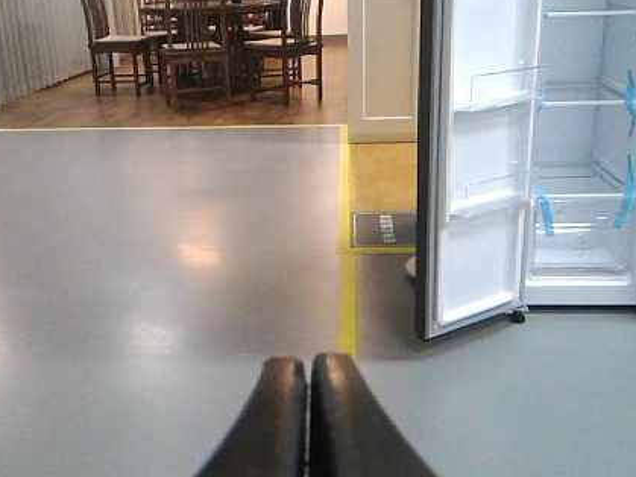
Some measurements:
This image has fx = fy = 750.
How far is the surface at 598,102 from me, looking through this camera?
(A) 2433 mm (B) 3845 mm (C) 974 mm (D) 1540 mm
A
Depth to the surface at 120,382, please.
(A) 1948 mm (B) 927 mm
A
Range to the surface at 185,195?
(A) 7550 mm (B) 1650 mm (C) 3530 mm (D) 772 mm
C
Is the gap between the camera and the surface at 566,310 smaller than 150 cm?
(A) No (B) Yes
A
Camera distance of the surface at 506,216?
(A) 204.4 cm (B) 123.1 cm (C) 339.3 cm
A
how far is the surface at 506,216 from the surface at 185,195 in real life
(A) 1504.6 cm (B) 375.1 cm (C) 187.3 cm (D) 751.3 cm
C
